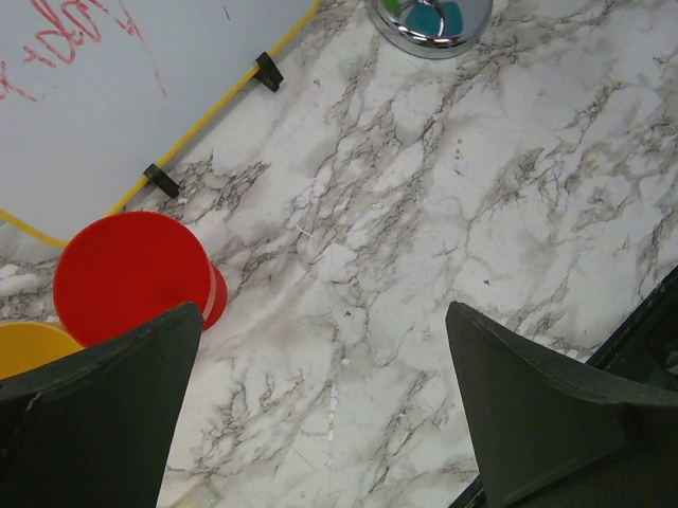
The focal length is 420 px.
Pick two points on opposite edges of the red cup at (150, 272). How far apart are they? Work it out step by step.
Real size ≈ 8.5 cm
Edge pixels: (54, 287), (211, 264)
Apparent size = √((211 − 54)² + (287 − 264)²) = 159 px
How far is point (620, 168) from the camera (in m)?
0.485
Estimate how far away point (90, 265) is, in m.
0.242
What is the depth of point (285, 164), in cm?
42.1
